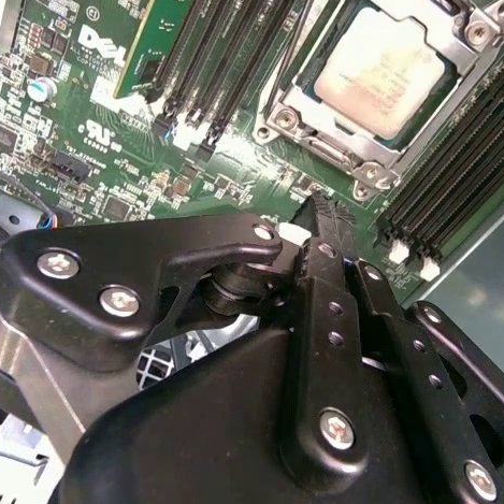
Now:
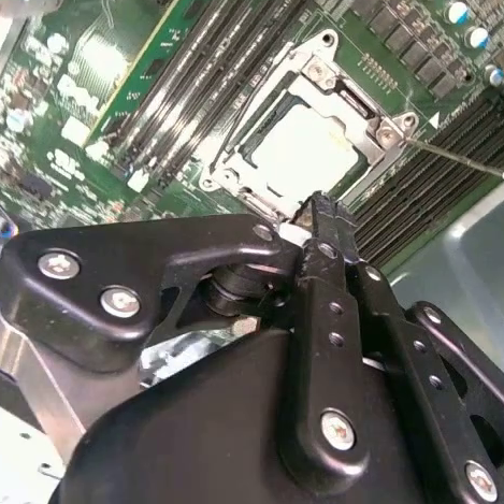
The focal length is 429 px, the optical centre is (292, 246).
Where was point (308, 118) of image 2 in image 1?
[378, 25]
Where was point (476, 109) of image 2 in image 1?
out of view
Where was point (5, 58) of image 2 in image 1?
[16, 14]
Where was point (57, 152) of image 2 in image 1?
[88, 123]
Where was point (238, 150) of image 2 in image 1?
[296, 83]
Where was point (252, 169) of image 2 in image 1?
[315, 104]
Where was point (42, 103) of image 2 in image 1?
[64, 65]
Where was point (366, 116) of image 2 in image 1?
[451, 11]
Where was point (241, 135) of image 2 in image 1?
[298, 63]
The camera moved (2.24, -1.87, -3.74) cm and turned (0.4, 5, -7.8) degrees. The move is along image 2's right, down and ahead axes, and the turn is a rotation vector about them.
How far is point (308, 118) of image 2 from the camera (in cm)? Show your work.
Match in image 1: (378, 25)
Lens distortion: small
Without the rotation = (378, 25) rotated by (-0.4, -5, 7.8) degrees = (368, 43)
Shift in y = 43 − 118 = -75 px
Pixels from centre = 43 − 246 = -203 px
Depth = (focal length × move down − pixels from centre × move ahead) ÷ shift = (429 × (-1.87) − (-203) × (-3.74)) ÷ (-75) = (-802.23 − 759.22) ÷ (-75) = -1561.45 ÷ (-75) = 20.8 cm
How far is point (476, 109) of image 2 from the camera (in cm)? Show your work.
Match in image 1: out of view, so can't triangulate
Estimated depth ≈ 20.6 cm
